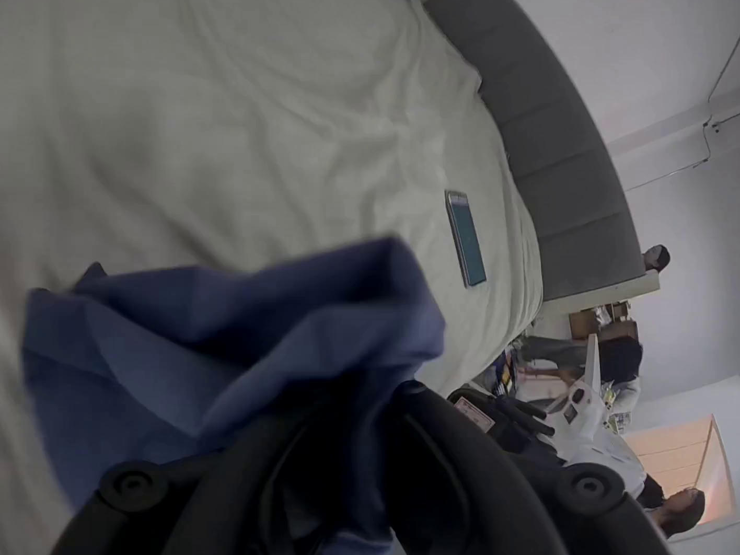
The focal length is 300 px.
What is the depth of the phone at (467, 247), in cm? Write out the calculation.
Real span ≈ 16.6 cm
Edges: (454, 190), (476, 284)
Apparent span = √((476 − 454)² + (284 − 190)²) = 97 px
Depth = focal length × real span / apparent span = 300 × 16.6 / 97 = 51.3 cm
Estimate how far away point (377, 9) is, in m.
0.541
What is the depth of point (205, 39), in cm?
23.2
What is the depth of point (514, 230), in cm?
62.3
